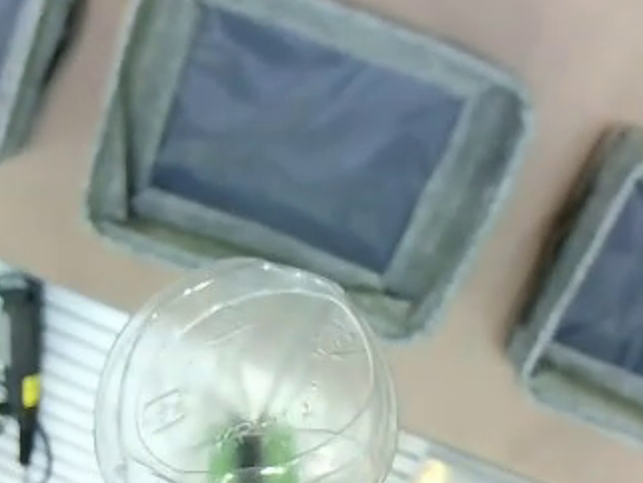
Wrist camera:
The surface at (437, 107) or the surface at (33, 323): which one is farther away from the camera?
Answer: surface at (33, 323)
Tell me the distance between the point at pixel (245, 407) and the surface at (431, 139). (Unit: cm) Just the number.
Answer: 48.0
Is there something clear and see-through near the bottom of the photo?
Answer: Yes, there is.
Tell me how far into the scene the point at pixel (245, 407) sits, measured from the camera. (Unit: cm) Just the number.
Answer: 11.5
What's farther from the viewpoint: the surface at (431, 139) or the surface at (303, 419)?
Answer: surface at (431, 139)
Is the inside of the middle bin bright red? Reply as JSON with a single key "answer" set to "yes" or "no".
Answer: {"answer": "no"}
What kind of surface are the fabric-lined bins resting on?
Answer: They are on a plain, smooth, brownish surface.
